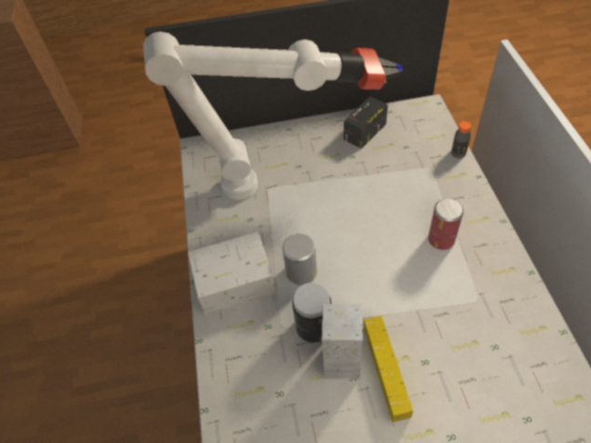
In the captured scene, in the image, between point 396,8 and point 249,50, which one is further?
point 396,8

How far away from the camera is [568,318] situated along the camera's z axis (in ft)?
4.70

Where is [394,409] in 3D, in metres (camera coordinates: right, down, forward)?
(0.190, 0.359, 1.008)

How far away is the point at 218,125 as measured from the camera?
1.24 metres

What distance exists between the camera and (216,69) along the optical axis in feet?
3.60

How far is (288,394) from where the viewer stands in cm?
108.5

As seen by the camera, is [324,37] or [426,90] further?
[426,90]

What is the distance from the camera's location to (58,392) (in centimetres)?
177.7

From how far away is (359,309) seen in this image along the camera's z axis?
3.222 feet

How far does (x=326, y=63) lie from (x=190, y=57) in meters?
0.28

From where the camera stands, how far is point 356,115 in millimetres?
1474

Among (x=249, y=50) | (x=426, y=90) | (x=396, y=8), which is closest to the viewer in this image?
(x=249, y=50)

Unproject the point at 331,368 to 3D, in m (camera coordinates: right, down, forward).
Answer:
(0.073, 0.294, 1.055)

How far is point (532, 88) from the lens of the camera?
1397 millimetres

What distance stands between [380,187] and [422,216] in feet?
0.46

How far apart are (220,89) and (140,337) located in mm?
915

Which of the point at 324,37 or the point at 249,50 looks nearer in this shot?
the point at 249,50

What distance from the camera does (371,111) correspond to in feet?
4.86

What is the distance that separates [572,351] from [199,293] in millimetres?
800

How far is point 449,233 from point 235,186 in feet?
1.83

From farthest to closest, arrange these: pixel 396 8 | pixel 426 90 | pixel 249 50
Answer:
pixel 426 90, pixel 396 8, pixel 249 50

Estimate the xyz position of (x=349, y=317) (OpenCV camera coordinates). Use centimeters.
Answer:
(10.0, 17.8, 97.3)

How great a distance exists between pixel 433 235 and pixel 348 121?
420 millimetres
